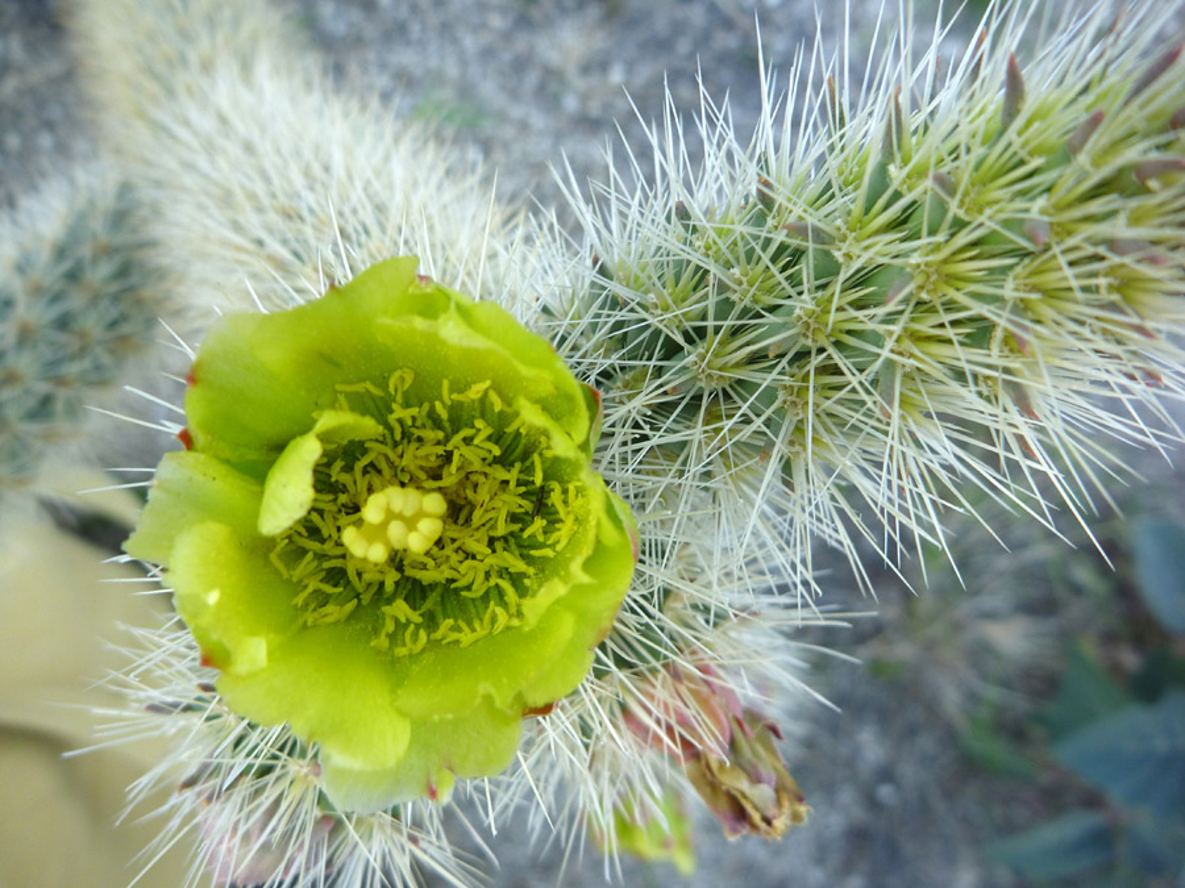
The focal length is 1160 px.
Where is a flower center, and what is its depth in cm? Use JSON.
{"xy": [432, 518], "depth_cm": 9.6}
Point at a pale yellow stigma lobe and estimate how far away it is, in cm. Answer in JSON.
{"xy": [396, 524], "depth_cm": 9.3}
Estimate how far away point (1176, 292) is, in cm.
8.4
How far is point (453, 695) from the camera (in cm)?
8.7
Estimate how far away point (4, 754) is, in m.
0.131
